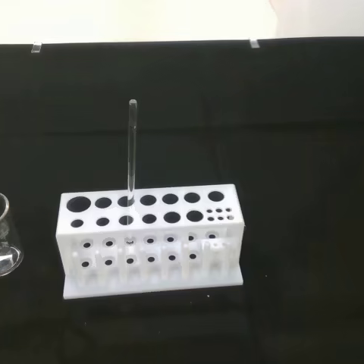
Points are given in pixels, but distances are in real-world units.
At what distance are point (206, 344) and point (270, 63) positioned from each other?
0.687 metres

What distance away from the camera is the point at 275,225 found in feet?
2.254

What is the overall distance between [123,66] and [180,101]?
180 mm

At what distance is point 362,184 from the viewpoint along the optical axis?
2.479 feet

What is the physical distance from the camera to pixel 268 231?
2.221 ft

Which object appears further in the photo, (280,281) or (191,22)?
(191,22)

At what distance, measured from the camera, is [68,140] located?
2.694 ft

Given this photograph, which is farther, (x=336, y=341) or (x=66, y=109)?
(x=66, y=109)

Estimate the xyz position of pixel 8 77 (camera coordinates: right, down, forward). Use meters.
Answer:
(-0.355, -0.213, 0.962)

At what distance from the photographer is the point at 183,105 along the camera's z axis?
908 mm

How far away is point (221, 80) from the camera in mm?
979

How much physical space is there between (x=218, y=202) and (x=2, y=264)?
0.936ft

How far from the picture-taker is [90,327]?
562 millimetres

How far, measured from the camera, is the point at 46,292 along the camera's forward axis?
596 mm

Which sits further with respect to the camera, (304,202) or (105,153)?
(105,153)

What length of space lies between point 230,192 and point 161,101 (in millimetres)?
365

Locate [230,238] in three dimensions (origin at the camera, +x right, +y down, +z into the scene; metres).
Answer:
(0.062, 0.073, 0.591)

